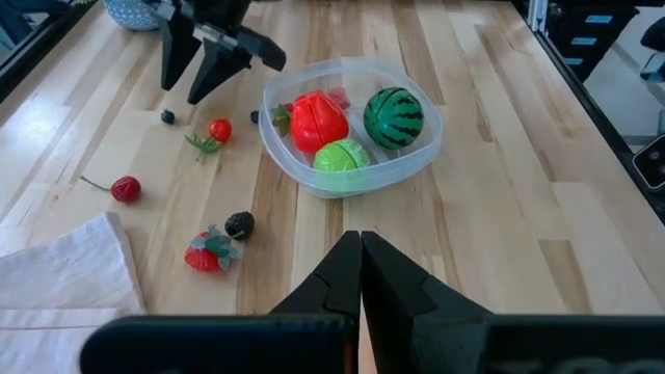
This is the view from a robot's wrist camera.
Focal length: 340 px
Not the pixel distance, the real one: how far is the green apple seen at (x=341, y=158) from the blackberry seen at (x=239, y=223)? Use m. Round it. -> 0.11 metres
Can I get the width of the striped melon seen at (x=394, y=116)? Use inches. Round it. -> 2 inches
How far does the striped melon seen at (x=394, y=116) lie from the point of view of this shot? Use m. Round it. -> 0.32 metres
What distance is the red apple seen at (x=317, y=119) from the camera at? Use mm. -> 328 millimetres
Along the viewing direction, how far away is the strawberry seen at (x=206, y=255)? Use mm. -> 274 millimetres
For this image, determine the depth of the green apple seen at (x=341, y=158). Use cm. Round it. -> 30 centimetres
